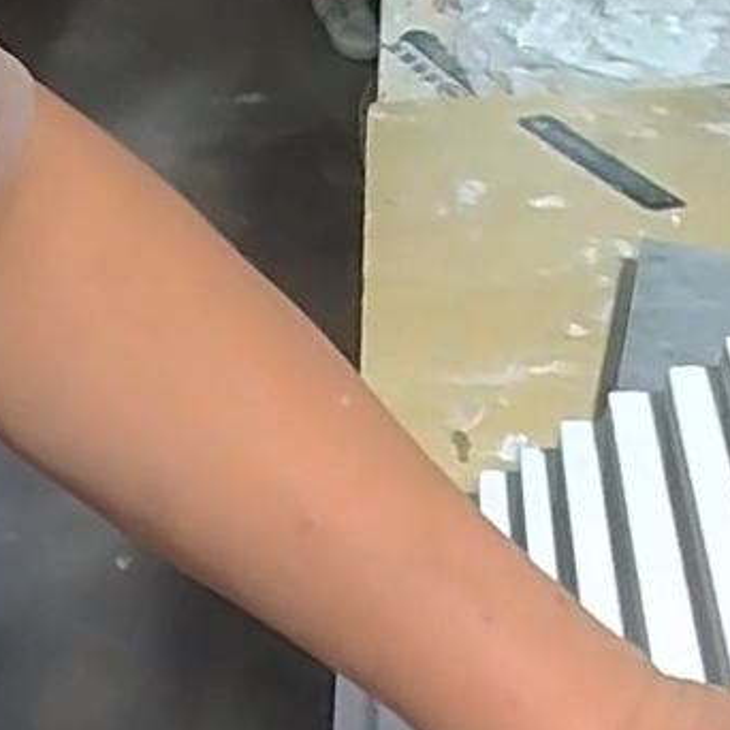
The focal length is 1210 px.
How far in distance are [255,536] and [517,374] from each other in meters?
0.264

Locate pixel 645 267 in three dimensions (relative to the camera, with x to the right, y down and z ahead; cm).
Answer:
(12.6, -4.4, 54.0)

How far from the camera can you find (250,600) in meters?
0.305

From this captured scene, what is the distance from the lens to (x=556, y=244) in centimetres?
58.4

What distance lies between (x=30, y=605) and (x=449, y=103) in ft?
3.550

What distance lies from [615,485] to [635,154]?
0.265 m

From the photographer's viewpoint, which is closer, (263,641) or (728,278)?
(728,278)

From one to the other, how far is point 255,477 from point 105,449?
4.1cm

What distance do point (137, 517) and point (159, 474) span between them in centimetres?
1.7

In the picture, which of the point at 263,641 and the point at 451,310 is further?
the point at 263,641

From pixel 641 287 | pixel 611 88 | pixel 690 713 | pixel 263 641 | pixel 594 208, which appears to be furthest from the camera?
pixel 263 641

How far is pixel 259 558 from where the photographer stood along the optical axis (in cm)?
29.8

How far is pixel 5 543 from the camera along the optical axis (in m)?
1.597

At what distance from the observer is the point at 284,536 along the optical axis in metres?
0.292

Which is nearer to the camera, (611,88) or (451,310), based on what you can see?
(451,310)

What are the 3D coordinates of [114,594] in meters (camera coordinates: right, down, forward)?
(-0.313, 0.283, 1.545)

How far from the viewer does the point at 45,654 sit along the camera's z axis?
149.4cm

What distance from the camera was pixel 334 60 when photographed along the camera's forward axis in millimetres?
2251

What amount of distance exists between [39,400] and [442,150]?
1.224ft

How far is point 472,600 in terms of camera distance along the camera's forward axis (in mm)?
282

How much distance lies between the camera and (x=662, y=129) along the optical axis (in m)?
0.629

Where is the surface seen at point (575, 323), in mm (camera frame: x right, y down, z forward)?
(96, -19, 552)

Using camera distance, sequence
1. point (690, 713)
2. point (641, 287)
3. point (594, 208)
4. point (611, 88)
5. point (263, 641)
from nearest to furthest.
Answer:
point (690, 713)
point (641, 287)
point (594, 208)
point (611, 88)
point (263, 641)
